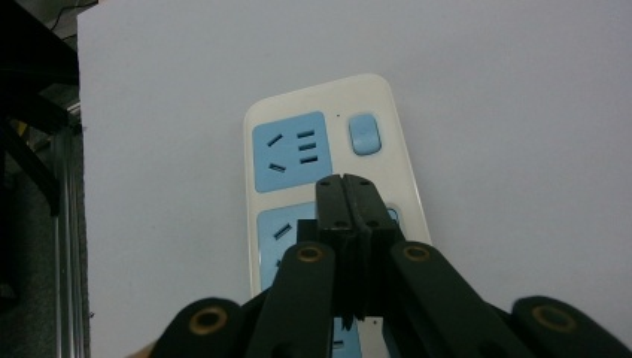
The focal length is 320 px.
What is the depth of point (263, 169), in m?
0.14
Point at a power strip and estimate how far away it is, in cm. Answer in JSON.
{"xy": [324, 130], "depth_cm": 14.0}
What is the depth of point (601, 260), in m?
0.12
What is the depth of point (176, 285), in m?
0.16
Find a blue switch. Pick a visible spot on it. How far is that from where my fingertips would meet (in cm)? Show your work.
Where the fingertips would meet: pixel (343, 200), depth: about 11.4 cm
Blue switch: pixel (362, 126), depth: about 13.5 cm
Ahead = object depth - fingertip depth = 13.5 - 11.4 = 2.1 cm
Right of the fingertips: about 1.0 cm
Down from the fingertips: about -3.0 cm
Distance = sqrt(ahead^2 + right^2 + down^2) = sqrt(2.1^2 + 1.0^2 + (-3.0)^2) = 3.8 cm
